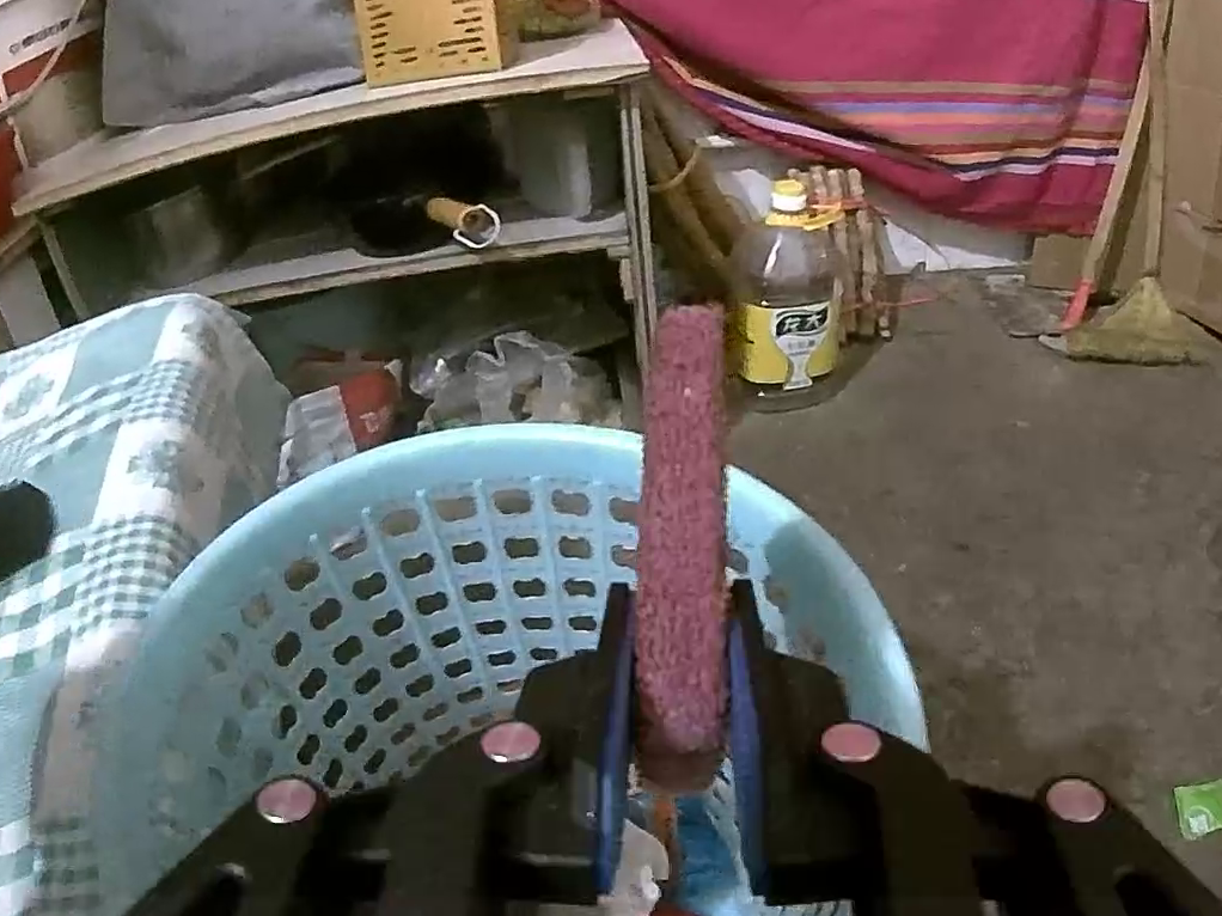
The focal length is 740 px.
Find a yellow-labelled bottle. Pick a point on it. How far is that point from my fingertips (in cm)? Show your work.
Where the fingertips would meet: pixel (681, 613), depth ≈ 12.9 cm
Yellow-labelled bottle: pixel (782, 263), depth ≈ 100.4 cm
Forward = object depth - fingertip depth = 100.4 - 12.9 = 87.5 cm
Right of the fingertips ≈ 14.7 cm
Down from the fingertips ≈ -23.9 cm
Total distance = √(forward² + right² + down²) = √(87.5² + 14.7² + (-23.9)²) = 91.9 cm
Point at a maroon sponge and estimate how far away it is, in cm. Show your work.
Location: (683, 480)
Edges: (638, 545), (724, 546)
Size in pixels = √((724 - 638)² + (546 - 545)²) = 86 px
Real size ≈ 1.4 cm
Distance = focal length · real size / size in pixels = 740 · 1.4 / 86 = 12.0 cm
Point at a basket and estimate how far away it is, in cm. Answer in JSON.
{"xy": [364, 620], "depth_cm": 28.2}
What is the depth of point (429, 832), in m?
0.061
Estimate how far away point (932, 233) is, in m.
1.333
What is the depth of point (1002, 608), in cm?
79.4
